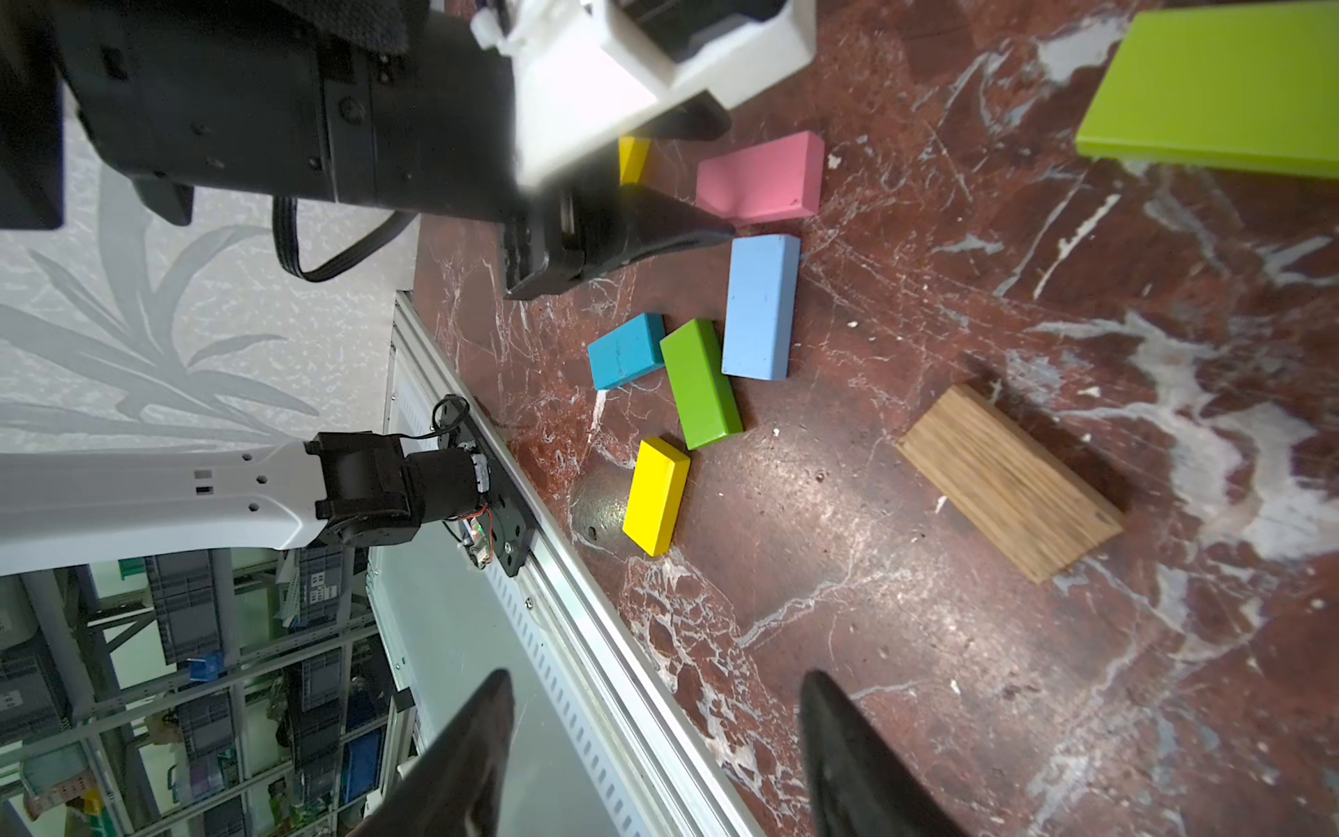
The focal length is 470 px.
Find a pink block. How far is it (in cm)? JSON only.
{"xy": [760, 184], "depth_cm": 21.1}
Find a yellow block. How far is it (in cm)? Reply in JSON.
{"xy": [662, 466], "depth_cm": 27.1}
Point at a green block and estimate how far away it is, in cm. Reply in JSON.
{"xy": [704, 396], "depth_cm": 24.5}
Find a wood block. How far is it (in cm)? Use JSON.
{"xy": [1029, 503], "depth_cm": 15.1}
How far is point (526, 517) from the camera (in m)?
0.408
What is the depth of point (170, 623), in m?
1.852
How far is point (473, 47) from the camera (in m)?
0.143
